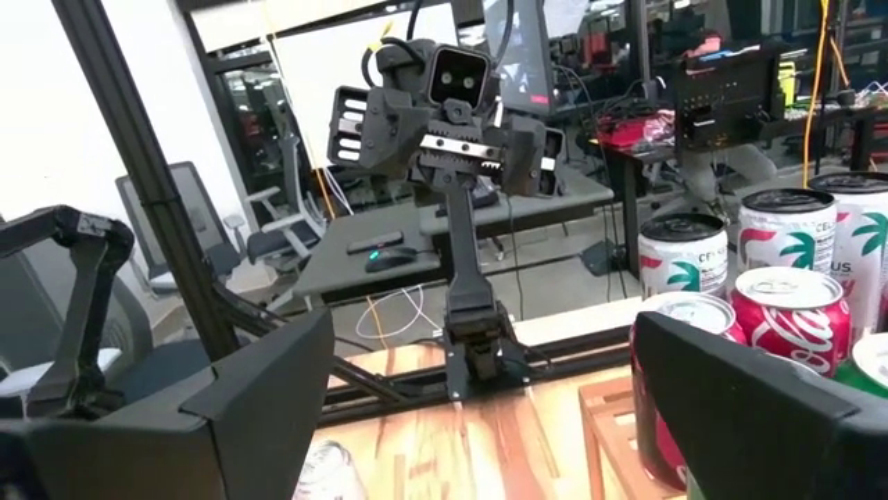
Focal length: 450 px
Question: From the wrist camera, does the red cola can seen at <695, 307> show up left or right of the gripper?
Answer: right

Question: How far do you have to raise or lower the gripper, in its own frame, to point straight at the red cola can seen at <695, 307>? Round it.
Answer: 3 inches down

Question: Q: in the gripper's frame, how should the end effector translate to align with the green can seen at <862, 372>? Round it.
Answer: 7 inches right, 3 inches down

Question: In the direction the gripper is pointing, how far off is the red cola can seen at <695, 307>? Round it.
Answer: 6 inches

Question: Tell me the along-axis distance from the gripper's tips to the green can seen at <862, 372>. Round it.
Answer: 3 inches

